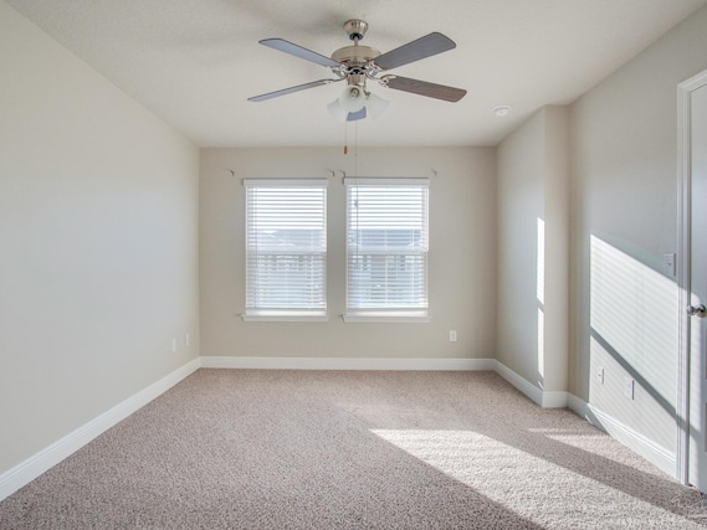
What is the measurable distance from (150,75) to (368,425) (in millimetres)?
2978

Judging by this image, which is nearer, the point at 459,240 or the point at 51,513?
the point at 51,513

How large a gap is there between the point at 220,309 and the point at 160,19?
2938mm

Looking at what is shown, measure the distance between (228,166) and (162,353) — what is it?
2.13 m

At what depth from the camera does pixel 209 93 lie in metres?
2.88

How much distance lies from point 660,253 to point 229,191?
3.88m

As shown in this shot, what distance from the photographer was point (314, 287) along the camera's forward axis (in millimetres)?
4251

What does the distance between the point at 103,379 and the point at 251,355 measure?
174 centimetres

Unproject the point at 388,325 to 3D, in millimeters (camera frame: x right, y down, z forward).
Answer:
(388, 690, 4234)

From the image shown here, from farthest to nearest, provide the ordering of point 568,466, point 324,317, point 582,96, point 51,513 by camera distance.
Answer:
point 324,317, point 582,96, point 568,466, point 51,513

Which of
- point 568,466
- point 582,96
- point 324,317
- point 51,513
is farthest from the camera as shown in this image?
point 324,317

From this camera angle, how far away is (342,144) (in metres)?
4.15

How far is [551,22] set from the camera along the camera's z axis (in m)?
2.09

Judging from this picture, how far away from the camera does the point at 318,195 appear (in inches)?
167

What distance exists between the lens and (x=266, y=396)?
3361 mm

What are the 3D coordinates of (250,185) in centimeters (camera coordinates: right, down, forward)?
(-118, -90, 422)

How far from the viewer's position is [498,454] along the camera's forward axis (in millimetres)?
2376

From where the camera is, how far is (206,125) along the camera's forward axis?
3.56 metres

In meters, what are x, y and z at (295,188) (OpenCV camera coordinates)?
(-0.67, -0.88, 4.25)

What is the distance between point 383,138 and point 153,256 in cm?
254

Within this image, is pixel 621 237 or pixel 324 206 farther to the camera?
pixel 324 206

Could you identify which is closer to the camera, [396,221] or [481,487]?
[481,487]

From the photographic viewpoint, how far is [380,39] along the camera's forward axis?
2230mm
